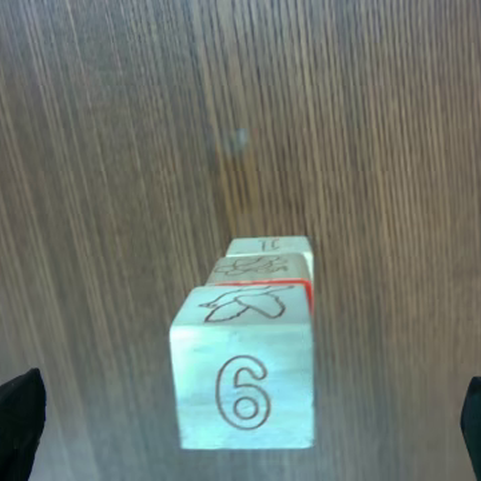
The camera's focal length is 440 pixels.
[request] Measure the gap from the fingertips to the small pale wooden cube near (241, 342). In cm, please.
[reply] About 1.4 centimeters
